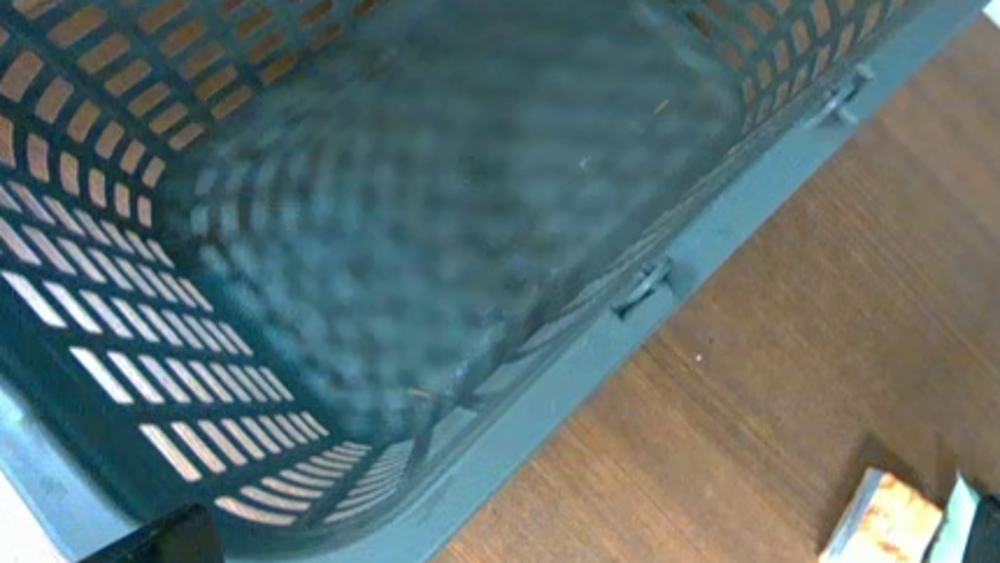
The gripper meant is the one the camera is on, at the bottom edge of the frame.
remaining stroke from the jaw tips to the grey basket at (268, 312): 0.33 meters.
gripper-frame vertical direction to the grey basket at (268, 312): Down.
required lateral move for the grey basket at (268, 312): Left.
